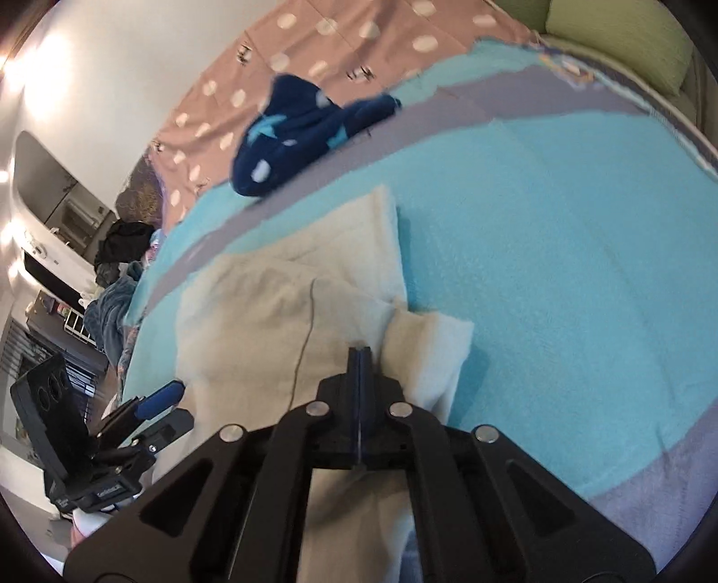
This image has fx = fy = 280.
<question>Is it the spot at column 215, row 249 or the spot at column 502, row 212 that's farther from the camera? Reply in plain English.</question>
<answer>For the spot at column 215, row 249 versus the spot at column 502, row 212, the deeper object is the spot at column 215, row 249.</answer>
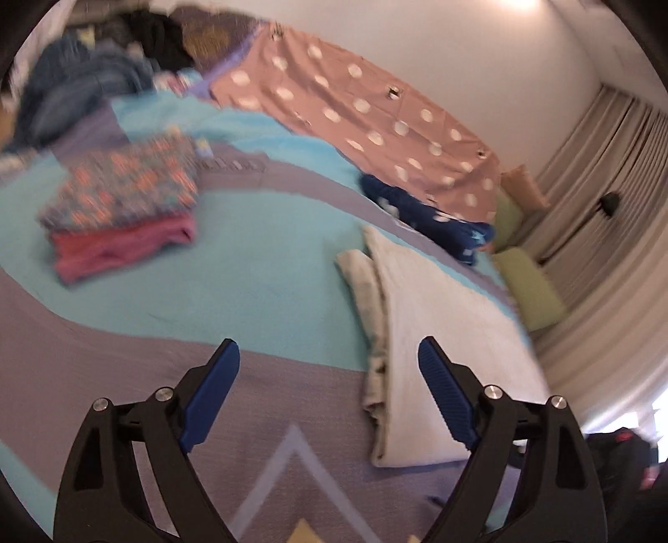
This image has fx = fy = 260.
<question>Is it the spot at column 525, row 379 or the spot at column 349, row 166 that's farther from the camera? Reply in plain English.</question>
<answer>For the spot at column 525, row 379 versus the spot at column 349, row 166, the deeper object is the spot at column 349, row 166.</answer>
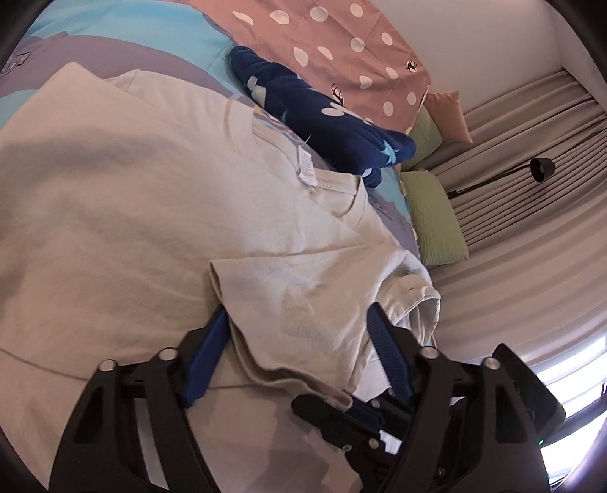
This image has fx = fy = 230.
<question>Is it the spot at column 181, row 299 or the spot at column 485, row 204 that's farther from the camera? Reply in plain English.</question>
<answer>For the spot at column 181, row 299 versus the spot at column 485, row 204, the deeper object is the spot at column 485, row 204.</answer>
